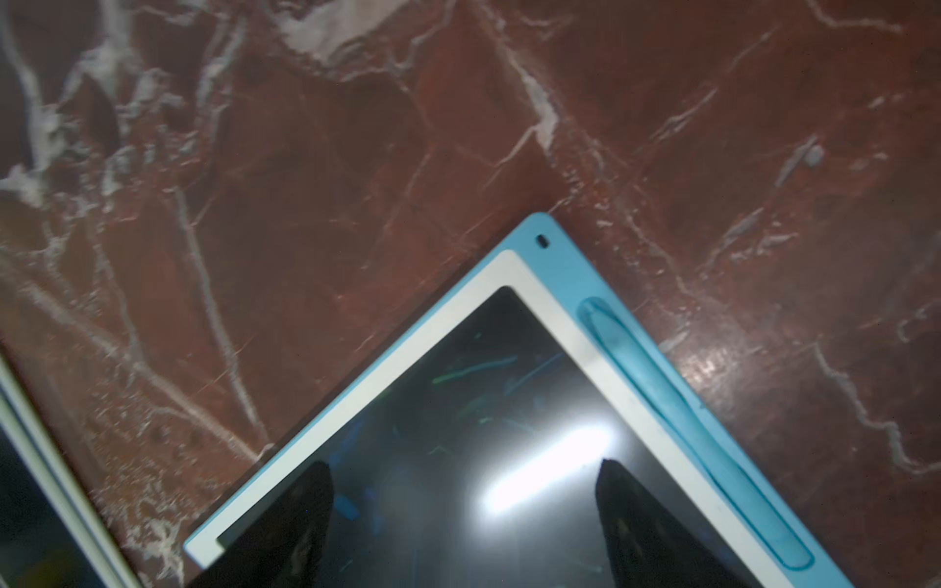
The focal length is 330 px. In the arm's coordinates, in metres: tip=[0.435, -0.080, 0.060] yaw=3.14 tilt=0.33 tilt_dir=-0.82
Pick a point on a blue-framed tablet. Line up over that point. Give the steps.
Blue-framed tablet: pixel (527, 386)
Going straight down, the gripper lands at: (488, 398)
Gap right in the image ≈ 0.015 m
Gap up in the image ≈ 0.007 m
Image right, in the arm's axes = (cos(yaw), sin(yaw)) = (cos(3.14), sin(3.14)) = (-1.000, 0.002)
Image up, in the arm's axes = (-sin(yaw), cos(yaw)) = (-0.002, -1.000)
Move = gap right · image right + gap up · image up = 0.015 · (-1.000, 0.002) + 0.007 · (-0.002, -1.000) = (-0.015, -0.007) m
Target = tip + move = (0.435, -0.080) + (-0.015, -0.007) = (0.420, -0.087) m
Distance to move = √((-0.015)² + (-0.007)²) = 0.017 m
Lined up before the move (within 0.02 m)? 0.017 < 0.02, so yes
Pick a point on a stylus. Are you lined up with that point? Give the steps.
Stylus: pixel (612, 335)
Going straight down, the gripper lands at: (488, 398)
Gap right in the image ≈ 0.044 m
Gap up in the image ≈ 0.030 m
Image right, in the arm's axes = (cos(yaw), sin(yaw)) = (cos(3.14), sin(3.14)) = (-1.000, 0.002)
Image up, in the arm's axes = (-sin(yaw), cos(yaw)) = (-0.002, -1.000)
Move = gap right · image right + gap up · image up = 0.044 · (-1.000, 0.002) + 0.030 · (-0.002, -1.000) = (-0.044, -0.030) m
Target = tip + move = (0.435, -0.080) + (-0.044, -0.030) = (0.391, -0.110) m
Distance to move = √((-0.044)² + (-0.030)²) = 0.053 m
Lined up (within 0.02 m)? 0.053 ≥ 0.02, so no
